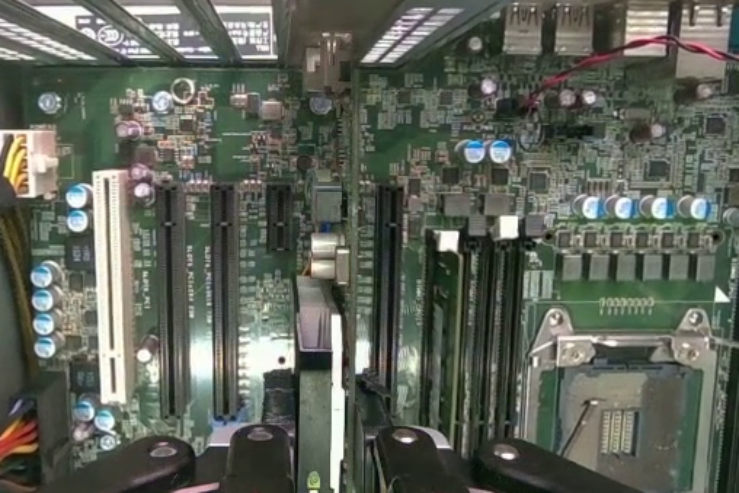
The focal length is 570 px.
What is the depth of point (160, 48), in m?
0.180
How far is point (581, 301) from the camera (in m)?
0.223
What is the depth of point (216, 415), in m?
0.222
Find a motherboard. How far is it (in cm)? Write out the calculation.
Location: (527, 269)
Opposite edges: (33, 234), (736, 291)
Size in the image = √((736 - 33)² + (291 - 234)²) = 705 px
Actual size ≈ 27.4 cm
Distance = focal length · actual size / size in the image = 570 · 27.4 / 705 = 22.2 cm
